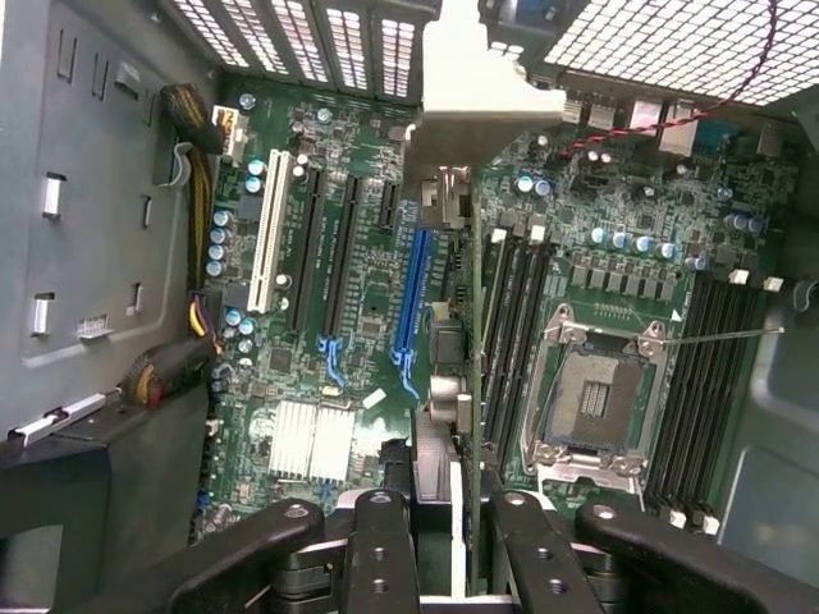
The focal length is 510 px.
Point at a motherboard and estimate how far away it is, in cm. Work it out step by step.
Pixel: (621, 248)
Endpoints: (223, 306), (737, 330)
Size in pixels = √((737 − 223)² + (330 − 306)²) = 515 px
Actual size ≈ 29.4 cm
Depth = focal length × actual size ÷ size in pixels = 510 × 29.4 ÷ 515 = 29.1 cm
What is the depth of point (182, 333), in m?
0.275
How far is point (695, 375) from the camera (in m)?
0.290
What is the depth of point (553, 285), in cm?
28.6
